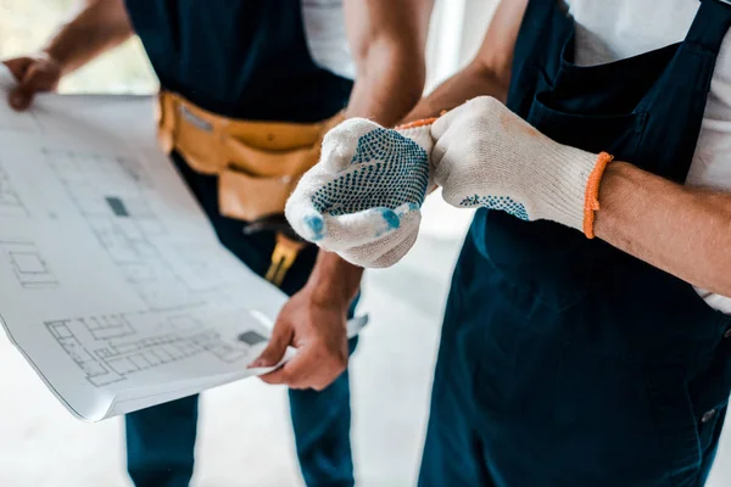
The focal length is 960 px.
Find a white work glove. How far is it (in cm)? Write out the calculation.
Pixel: (513, 167)
Endpoints: (431, 133), (597, 201)
Size in the image = √((597 − 431)² + (201 − 133)²) = 179 px
Actual size ≈ 19.0 cm
Distance from the camera = focal length × actual size / size in the image = 960 × 19.0 / 179 = 101.9 cm
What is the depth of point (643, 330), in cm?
113.4
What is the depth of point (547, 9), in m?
1.13
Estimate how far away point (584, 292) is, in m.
1.15
